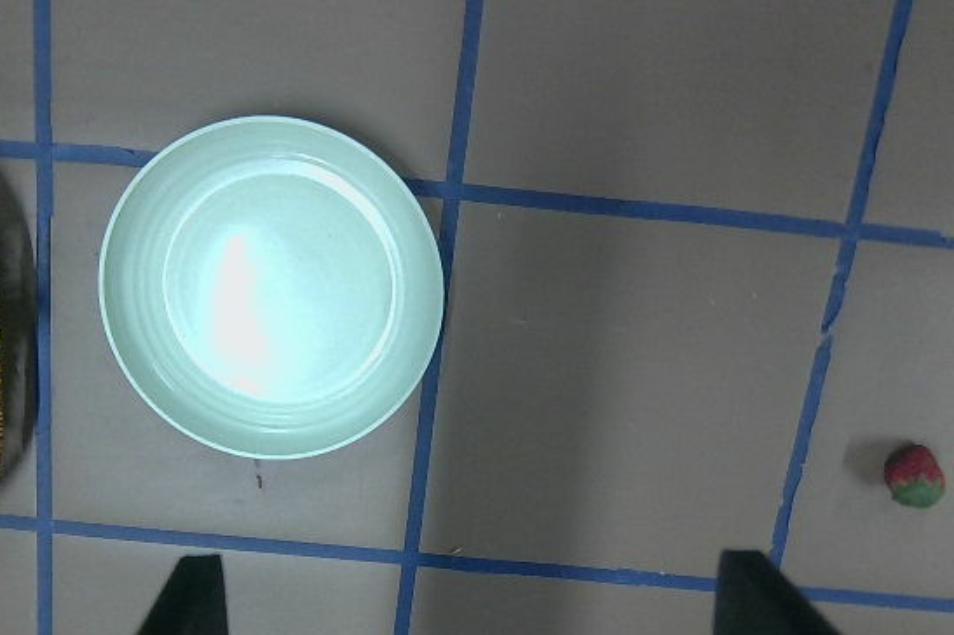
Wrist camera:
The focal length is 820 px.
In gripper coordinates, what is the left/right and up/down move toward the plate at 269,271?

4.0 inches to the left and 1.2 inches up

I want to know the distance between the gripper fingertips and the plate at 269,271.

~13.5 inches

